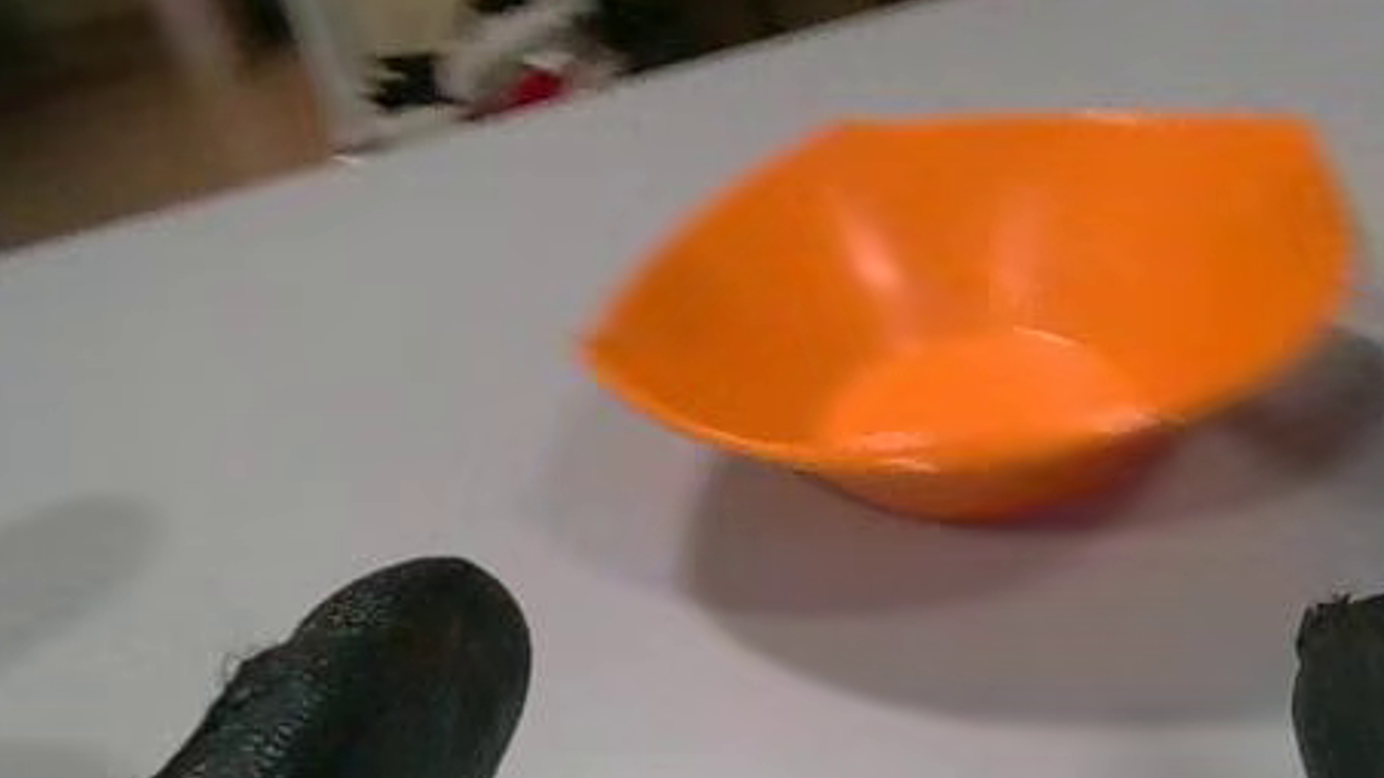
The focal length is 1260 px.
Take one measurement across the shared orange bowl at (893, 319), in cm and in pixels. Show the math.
Actual size ≈ 17.7 cm
Edges: (591, 328), (1338, 308)
Size in the image = sqrt((1338 - 591)^2 + (328 - 308)^2) = 747 px
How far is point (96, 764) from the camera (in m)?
0.307
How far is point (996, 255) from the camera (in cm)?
37.5
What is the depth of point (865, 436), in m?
0.349
